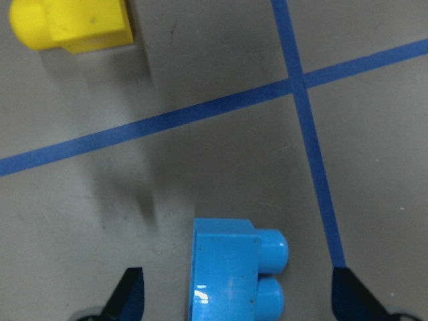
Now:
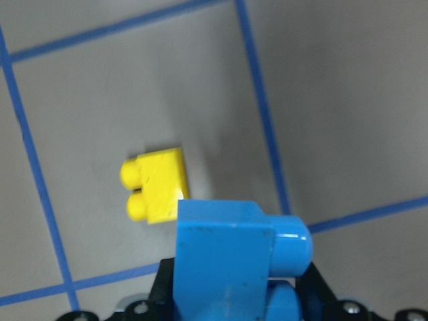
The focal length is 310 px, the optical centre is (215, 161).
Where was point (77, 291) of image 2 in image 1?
out of view
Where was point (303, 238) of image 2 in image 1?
moved
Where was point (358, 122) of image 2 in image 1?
out of view
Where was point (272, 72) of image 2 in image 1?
out of view
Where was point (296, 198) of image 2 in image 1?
[305, 23]
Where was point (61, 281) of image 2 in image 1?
out of view
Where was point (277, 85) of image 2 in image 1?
out of view
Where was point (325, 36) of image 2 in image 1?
out of view
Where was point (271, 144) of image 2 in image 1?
out of view
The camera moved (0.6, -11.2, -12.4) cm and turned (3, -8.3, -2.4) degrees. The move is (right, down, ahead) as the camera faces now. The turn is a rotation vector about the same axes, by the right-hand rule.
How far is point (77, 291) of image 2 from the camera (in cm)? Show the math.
In image 1: out of view, so can't triangulate
Depth by eye ~ 33.0 cm
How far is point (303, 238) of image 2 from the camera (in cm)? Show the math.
In image 1: it moved, so can't triangulate
Depth by eye ~ 12.4 cm
